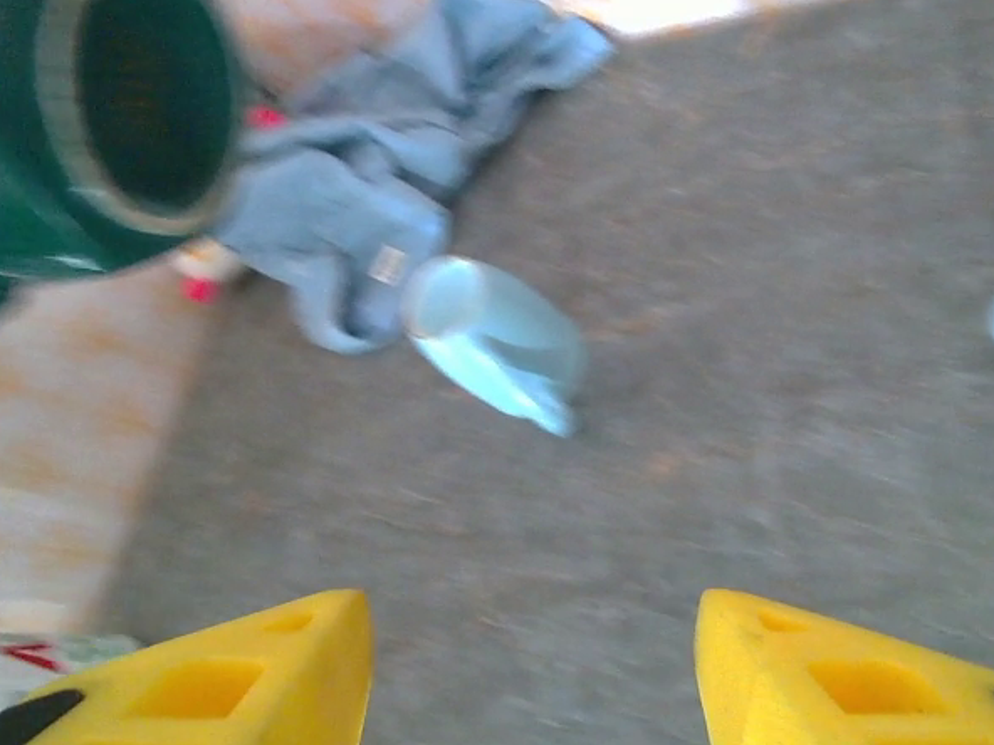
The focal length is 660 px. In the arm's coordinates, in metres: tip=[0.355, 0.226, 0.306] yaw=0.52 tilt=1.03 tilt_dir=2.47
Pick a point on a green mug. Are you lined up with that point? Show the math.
Green mug: pixel (116, 84)
Where the gripper would land if it went straight down: (849, 675)
Error right in the image ≈ -0.044 m
Error up in the image ≈ 0.080 m
Image right, in the arm's axes = (cos(yaw), sin(yaw)) = (cos(0.52), sin(0.52)) = (0.868, 0.497)
Image up, in the arm's axes = (-sin(yaw), cos(yaw)) = (-0.497, 0.868)
Move = error right × image right + error up × image up = -0.044 × (0.868, 0.497) + 0.080 × (-0.497, 0.868) = (-0.078, 0.048) m
Target = tip + move = (0.355, 0.226) + (-0.078, 0.048) = (0.277, 0.274) m
Length of the move = √((-0.078)² + 0.048²) = 0.092 m
Lined up (within 0.02 m)? 0.092 ≥ 0.02, so no
